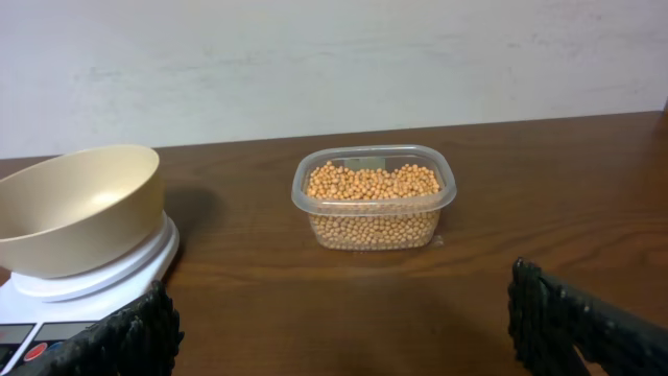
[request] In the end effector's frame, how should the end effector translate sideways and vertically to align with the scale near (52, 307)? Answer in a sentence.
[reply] Shift 245 mm left and 148 mm down.
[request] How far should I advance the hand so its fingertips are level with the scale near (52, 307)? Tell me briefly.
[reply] Approximately 150 mm.
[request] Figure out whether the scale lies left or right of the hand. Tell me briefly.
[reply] Looks like left.
